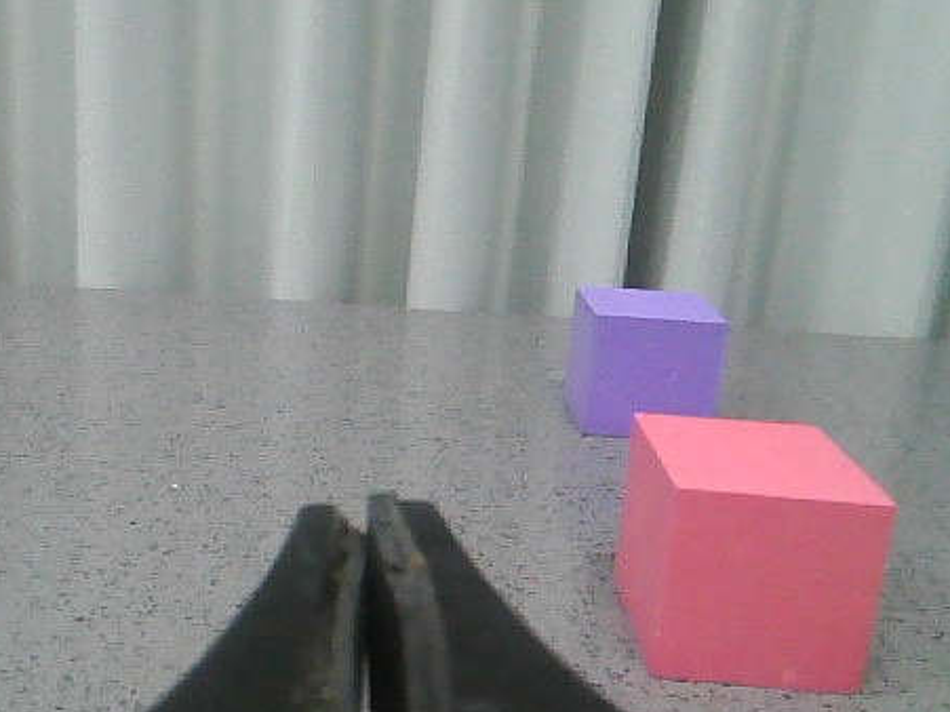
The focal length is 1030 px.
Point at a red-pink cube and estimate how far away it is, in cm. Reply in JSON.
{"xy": [755, 529], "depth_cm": 28.7}
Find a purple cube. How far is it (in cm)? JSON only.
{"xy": [647, 350], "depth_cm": 47.7}
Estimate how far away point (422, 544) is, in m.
0.11
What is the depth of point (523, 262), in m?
0.73
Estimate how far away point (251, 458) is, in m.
0.44
